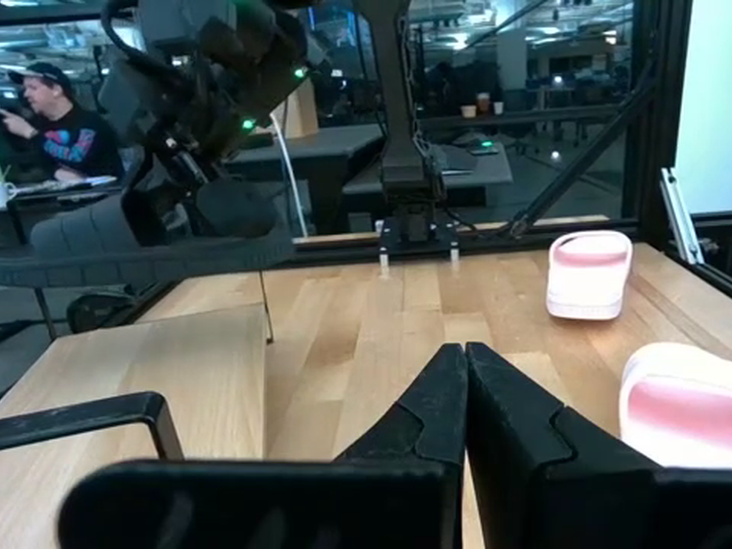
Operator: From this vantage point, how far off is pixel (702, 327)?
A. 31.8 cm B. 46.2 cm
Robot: B
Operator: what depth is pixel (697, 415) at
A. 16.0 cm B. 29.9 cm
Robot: B
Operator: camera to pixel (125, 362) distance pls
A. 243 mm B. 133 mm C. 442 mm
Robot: C
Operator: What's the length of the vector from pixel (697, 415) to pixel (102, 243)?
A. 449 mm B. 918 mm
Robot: A
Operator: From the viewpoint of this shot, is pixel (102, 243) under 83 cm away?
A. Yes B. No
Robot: A
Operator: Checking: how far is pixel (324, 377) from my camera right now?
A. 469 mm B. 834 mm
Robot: A
